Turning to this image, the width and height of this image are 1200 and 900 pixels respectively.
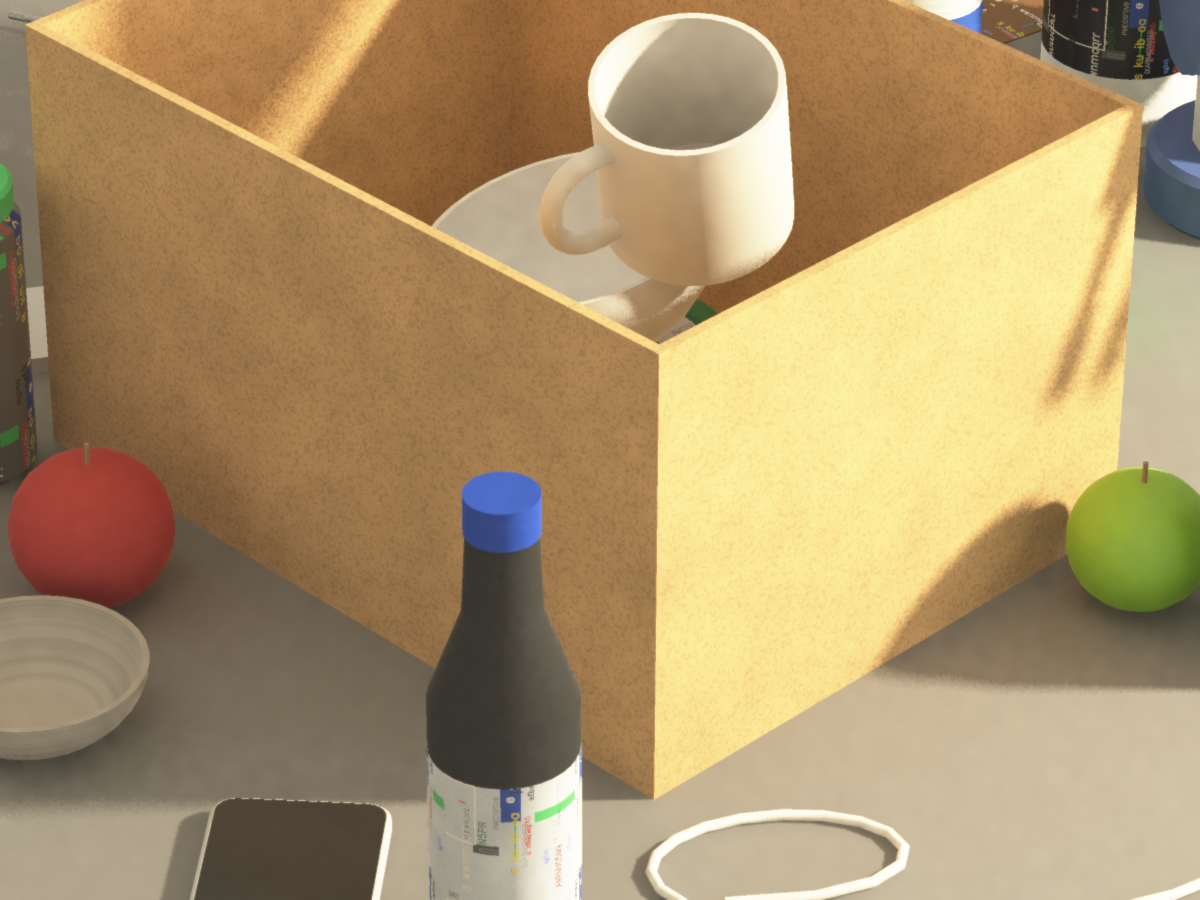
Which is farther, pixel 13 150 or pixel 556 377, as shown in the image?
pixel 13 150

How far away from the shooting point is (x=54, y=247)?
218.9 cm

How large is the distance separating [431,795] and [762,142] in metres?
0.357

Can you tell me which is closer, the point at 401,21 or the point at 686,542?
the point at 686,542

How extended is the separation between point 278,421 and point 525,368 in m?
0.185

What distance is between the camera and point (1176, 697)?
6.817ft

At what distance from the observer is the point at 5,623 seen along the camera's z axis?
2.082 metres

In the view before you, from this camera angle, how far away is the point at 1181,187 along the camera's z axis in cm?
240.6

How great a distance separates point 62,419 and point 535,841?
488mm

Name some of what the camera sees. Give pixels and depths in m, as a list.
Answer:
- bottle (503,717): 1.811 m

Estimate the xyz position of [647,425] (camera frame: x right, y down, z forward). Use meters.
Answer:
(0.019, -0.010, 1.919)

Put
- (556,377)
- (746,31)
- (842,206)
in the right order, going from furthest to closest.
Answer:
(842,206)
(746,31)
(556,377)

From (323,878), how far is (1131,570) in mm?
396

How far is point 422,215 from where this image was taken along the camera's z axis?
7.784ft

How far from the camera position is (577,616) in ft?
6.572

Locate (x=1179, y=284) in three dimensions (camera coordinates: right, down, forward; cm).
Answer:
(29.0, -8.3, 238.0)

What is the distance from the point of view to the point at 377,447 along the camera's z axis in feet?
6.766

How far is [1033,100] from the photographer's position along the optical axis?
2.115m
